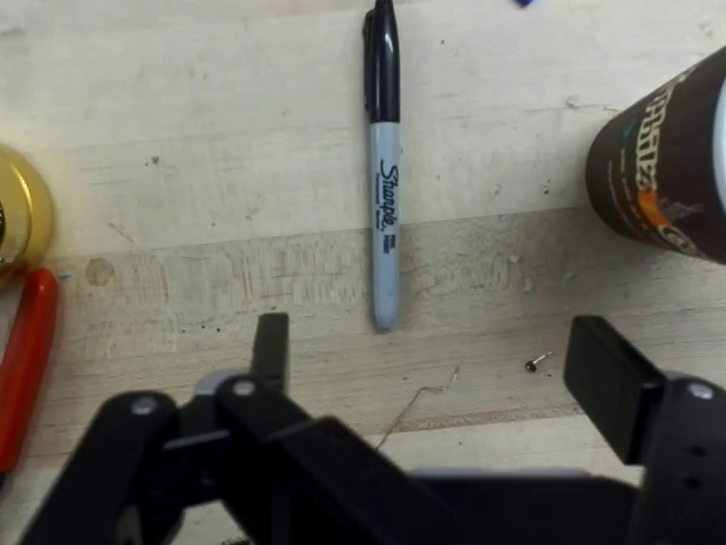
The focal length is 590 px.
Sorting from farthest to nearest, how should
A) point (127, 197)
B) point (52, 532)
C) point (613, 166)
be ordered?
point (127, 197)
point (613, 166)
point (52, 532)

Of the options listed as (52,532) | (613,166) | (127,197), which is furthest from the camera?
(127,197)

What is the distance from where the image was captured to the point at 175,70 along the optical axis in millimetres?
246

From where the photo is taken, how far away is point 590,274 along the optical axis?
26.8cm

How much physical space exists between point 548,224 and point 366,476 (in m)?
0.20

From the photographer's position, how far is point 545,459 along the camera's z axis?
274 millimetres

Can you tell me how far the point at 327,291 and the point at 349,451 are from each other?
0.17m

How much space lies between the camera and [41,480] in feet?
0.84

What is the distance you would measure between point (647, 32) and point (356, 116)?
0.13 m

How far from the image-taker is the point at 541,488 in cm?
9.6

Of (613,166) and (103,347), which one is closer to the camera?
(613,166)

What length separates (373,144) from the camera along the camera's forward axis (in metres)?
0.25

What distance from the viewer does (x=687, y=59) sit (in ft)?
0.87

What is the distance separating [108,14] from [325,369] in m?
0.18

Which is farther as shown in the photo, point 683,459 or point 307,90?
point 307,90

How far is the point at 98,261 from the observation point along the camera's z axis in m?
0.25

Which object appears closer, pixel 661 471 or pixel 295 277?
pixel 661 471

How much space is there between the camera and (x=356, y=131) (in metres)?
0.26

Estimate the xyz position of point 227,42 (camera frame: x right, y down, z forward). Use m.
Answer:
(-0.057, -0.097, 0.247)

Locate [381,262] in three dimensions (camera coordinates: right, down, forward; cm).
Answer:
(0.8, -0.4, 25.3)

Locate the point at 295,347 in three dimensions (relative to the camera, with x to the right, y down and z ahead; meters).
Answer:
(-0.030, 0.033, 0.260)

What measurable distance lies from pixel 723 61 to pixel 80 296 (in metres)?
0.24

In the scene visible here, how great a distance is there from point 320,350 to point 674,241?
142 mm
